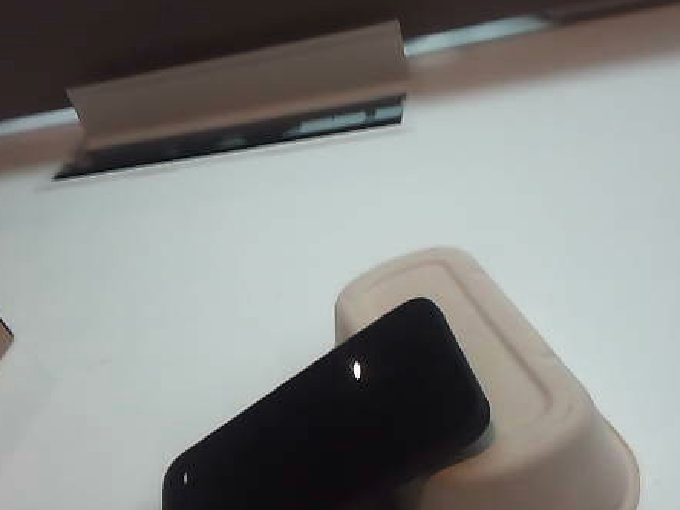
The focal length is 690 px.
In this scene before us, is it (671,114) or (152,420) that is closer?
(152,420)

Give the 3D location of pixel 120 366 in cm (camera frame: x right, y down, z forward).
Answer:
(-14.6, 7.4, 46.0)

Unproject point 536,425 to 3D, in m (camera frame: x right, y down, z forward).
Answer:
(0.080, 0.069, 0.280)

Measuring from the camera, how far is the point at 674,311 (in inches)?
14.69

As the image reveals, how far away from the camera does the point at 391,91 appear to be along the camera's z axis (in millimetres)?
682

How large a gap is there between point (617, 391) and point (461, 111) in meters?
0.334

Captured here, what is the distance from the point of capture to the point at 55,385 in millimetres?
461

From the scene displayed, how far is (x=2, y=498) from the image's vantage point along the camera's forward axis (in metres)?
0.392

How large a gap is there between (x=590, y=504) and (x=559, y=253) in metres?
0.185

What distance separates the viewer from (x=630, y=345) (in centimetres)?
36.3

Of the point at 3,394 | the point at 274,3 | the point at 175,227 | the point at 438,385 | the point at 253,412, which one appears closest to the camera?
the point at 438,385

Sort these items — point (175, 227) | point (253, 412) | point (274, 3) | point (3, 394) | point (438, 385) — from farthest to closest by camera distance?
point (274, 3) → point (175, 227) → point (3, 394) → point (253, 412) → point (438, 385)

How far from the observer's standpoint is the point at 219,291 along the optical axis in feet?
1.630

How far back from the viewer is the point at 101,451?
40.1cm

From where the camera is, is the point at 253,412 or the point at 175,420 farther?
the point at 175,420

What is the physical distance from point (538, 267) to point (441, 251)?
0.079 meters

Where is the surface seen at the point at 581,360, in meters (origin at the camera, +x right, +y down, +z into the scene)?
(0.126, 0.055, 0.363)

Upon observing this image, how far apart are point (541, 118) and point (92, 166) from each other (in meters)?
0.449

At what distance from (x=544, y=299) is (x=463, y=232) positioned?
8.9 centimetres

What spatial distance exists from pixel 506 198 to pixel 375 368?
0.755 ft

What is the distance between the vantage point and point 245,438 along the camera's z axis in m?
0.330

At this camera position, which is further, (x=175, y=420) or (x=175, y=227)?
(x=175, y=227)

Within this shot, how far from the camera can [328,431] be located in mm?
302
